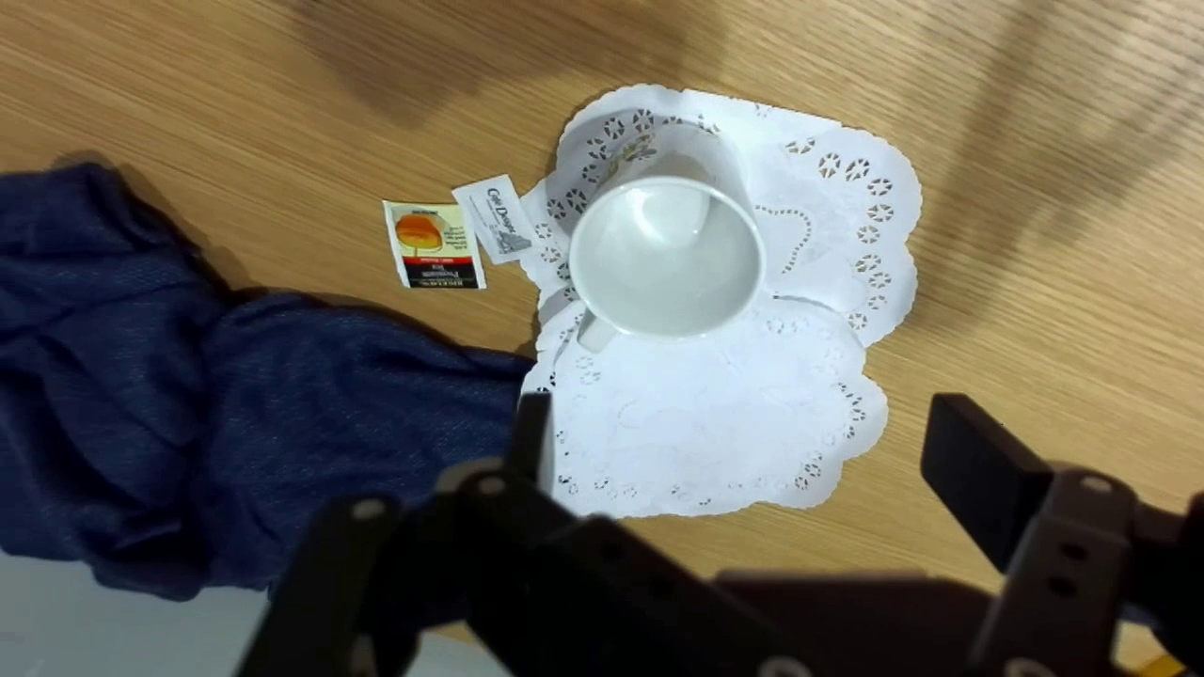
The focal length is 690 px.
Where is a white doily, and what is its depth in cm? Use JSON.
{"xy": [716, 422], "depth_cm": 51.4}
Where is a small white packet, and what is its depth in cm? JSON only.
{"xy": [494, 220], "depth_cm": 42.7}
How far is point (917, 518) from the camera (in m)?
0.57
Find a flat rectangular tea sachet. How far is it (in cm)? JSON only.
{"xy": [433, 247], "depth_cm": 44.6}
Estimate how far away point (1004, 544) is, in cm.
13.1
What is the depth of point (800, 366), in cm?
47.2
